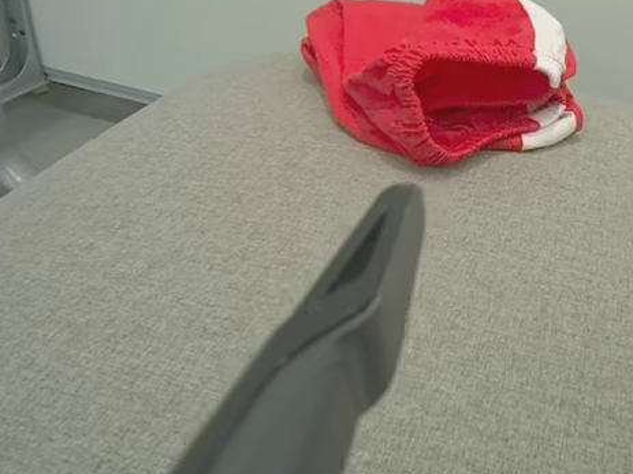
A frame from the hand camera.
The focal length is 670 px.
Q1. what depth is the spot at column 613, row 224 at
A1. 29.9 centimeters

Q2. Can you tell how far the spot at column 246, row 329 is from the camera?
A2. 27.3 centimeters

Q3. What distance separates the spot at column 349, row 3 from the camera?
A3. 43.0 centimeters

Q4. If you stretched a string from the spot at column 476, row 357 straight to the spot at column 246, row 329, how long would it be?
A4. 8.7 centimeters

